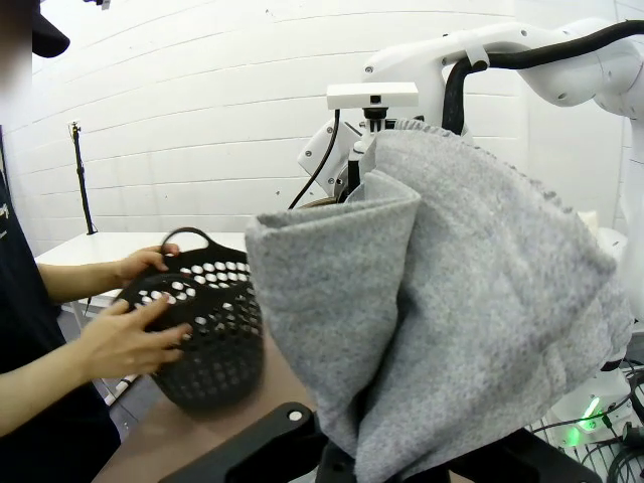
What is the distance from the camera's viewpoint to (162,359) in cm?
43.8

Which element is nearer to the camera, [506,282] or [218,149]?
[506,282]

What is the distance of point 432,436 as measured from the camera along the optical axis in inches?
2.66

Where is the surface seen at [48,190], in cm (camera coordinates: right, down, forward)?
(-201.0, -41.4, 213.5)

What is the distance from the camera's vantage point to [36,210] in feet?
7.345

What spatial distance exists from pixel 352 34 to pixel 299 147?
1.985ft

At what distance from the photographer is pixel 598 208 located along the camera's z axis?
147.5 cm

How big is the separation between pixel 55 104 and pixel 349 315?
108.11 inches

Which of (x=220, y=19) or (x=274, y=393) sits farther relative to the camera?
(x=220, y=19)

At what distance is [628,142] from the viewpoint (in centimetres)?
131.5

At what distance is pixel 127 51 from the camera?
5.546 feet

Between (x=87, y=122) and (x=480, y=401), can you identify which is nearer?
(x=480, y=401)

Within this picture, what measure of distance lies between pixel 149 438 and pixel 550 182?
183.1cm

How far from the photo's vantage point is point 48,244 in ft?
7.576

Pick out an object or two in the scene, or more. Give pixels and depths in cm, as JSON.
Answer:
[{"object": "cloth", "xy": [473, 311], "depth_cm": 7.0}]

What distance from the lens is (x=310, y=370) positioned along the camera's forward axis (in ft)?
0.261

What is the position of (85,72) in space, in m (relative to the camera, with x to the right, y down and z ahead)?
(-1.492, -1.097, 1.770)

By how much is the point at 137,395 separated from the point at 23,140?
2.095 meters
